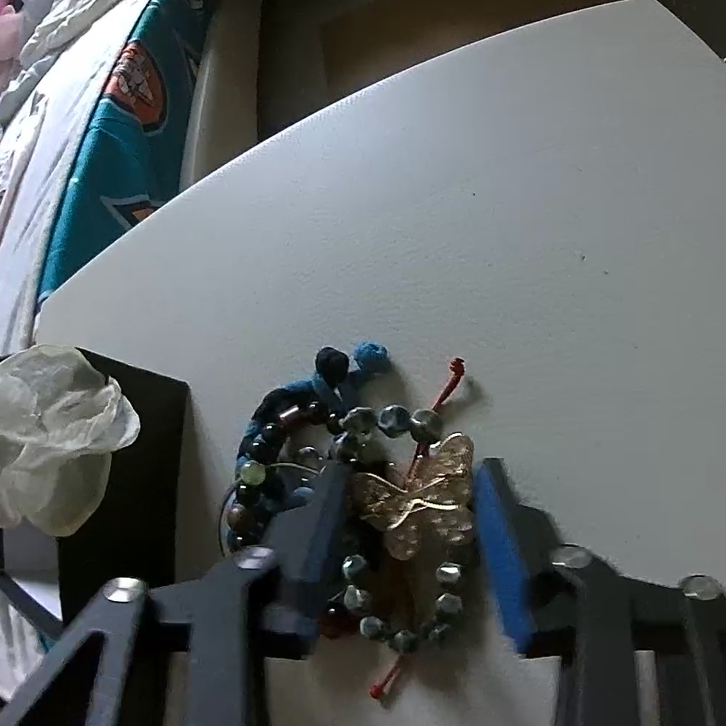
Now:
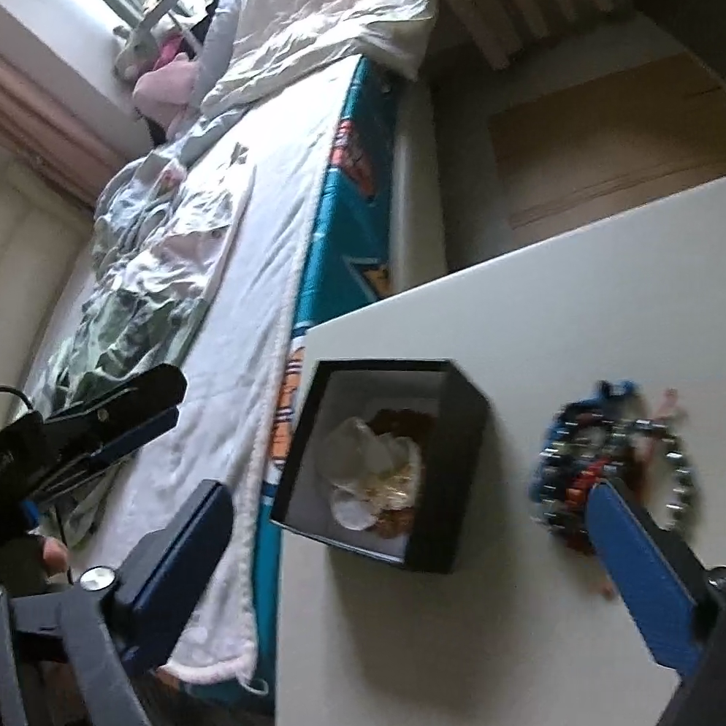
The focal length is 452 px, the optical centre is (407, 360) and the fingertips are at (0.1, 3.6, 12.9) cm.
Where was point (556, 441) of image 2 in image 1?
[248, 459]
